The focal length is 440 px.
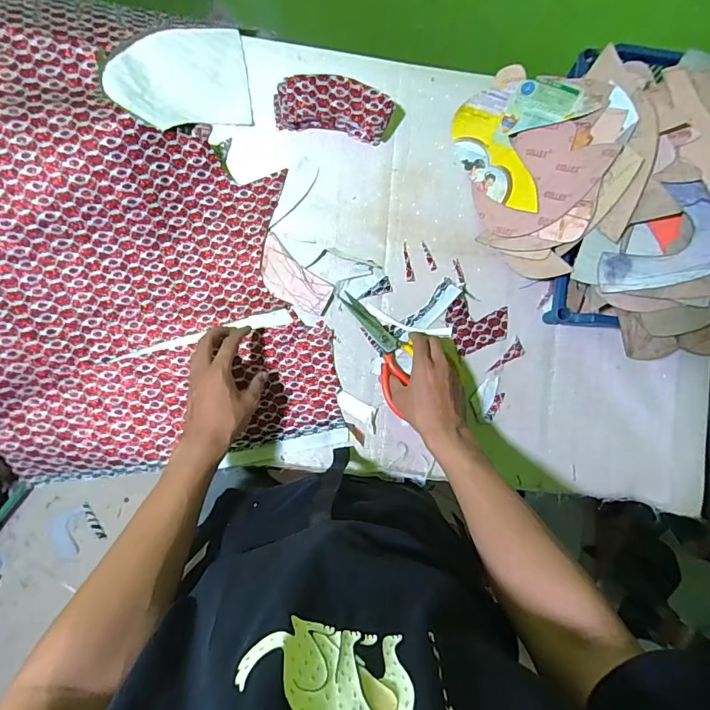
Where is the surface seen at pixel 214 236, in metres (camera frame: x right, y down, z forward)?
(-0.193, -0.163, 0.608)

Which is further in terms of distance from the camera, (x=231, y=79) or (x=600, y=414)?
(x=600, y=414)

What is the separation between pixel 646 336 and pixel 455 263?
268 mm

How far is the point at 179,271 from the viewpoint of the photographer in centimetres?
60.1

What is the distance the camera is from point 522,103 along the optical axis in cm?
59.7

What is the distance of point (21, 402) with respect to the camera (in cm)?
56.4

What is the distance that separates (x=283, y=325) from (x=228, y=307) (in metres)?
0.078

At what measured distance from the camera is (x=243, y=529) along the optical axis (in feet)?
1.488

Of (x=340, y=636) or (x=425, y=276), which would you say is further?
(x=425, y=276)

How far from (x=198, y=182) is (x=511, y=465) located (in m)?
0.593

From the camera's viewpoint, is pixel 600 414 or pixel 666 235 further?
pixel 600 414

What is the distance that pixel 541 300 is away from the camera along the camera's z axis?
25.84 inches

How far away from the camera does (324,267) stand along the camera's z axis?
625 mm

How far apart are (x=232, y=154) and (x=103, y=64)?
0.174 meters

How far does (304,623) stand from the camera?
27.1cm

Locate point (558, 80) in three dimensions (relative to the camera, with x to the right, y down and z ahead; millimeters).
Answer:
(270, -364, 587)

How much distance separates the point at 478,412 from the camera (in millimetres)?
641

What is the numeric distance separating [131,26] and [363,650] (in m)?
0.733

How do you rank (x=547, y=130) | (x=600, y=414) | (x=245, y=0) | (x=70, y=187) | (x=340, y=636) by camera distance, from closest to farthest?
(x=340, y=636)
(x=70, y=187)
(x=547, y=130)
(x=600, y=414)
(x=245, y=0)

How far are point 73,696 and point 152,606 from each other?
74mm

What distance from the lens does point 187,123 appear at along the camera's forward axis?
0.597 meters

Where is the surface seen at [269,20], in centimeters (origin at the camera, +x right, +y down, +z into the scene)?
(-26.1, -102.0, 135.0)

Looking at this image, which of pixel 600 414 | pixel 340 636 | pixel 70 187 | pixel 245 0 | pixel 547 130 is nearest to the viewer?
pixel 340 636
